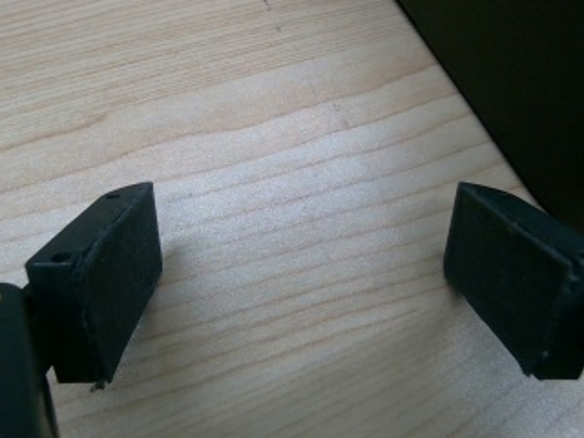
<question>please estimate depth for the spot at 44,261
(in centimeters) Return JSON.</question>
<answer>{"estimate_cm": 6.0}</answer>
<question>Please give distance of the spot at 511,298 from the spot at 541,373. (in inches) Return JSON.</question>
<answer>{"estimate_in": 0.5}</answer>
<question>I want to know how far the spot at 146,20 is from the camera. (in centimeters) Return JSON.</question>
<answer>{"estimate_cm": 13.8}</answer>
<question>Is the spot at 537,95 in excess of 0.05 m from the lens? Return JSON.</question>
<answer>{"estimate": true}</answer>
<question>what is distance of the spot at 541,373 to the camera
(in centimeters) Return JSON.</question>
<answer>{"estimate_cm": 6.8}</answer>
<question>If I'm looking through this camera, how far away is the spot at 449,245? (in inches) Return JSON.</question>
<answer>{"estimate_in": 3.6}</answer>
